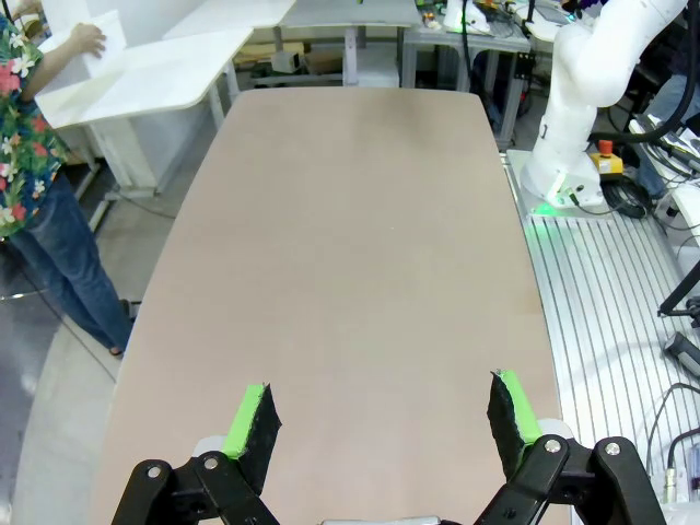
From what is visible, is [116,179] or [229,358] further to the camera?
[116,179]

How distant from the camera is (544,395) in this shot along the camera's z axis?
45.9cm

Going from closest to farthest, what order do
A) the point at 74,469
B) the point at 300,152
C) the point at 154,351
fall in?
the point at 154,351 < the point at 300,152 < the point at 74,469

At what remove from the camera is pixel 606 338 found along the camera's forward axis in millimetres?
651

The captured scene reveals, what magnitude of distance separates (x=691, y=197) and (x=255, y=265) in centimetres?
105.9

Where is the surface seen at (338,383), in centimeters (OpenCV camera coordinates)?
(-1.6, 14.2, 48.5)

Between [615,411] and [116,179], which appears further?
[116,179]

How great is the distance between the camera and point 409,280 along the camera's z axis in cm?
57.5

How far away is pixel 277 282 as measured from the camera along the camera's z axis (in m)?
0.580

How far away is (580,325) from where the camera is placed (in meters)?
0.672

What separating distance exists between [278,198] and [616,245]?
2.500 feet

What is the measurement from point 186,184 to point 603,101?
2091 mm

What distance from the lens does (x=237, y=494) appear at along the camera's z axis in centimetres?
8.3

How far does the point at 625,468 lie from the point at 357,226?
584 mm

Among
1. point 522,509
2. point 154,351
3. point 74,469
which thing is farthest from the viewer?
point 74,469

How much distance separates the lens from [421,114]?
849mm

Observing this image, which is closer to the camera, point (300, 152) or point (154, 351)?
point (154, 351)

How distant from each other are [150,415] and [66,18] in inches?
69.30

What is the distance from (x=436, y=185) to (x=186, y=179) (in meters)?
1.862

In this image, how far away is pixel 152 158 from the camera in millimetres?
1992

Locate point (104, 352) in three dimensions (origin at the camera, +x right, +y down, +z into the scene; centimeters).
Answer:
(-109.8, 36.8, 150.6)

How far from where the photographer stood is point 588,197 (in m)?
0.836

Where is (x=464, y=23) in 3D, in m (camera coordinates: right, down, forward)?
(0.535, -1.166, 1.575)
